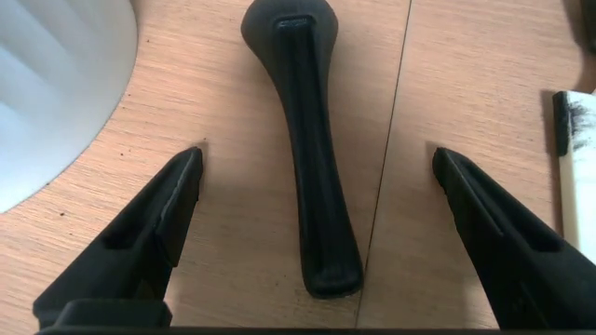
Query: Which of these is closer to the viewer: the spot at (x=237, y=106) or the spot at (x=463, y=317)?
Result: the spot at (x=463, y=317)
Query: How far does the camera sit from the spot at (x=365, y=165)?
Result: 161 millimetres
Query: the camera and the spot at (x=225, y=193) less than 100 millimetres apart? True or false?
Result: false
